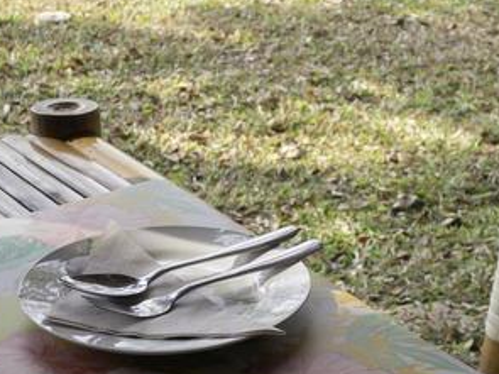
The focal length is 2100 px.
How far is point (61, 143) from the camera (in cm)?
196.0
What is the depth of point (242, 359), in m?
1.503
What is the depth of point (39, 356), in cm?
150.9
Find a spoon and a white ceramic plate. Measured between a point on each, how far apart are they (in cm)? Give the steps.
Spoon: pixel (146, 278), depth ≈ 155.9 cm
White ceramic plate: pixel (159, 239), depth ≈ 163.9 cm
Gap across the image ≈ 2.6 cm
Depth gap = 163.9 − 155.9 = 8.0 cm
Straight-line distance = √(gap across the image² + depth gap²) = √(2.6² + 8.0²) = 8.4 cm
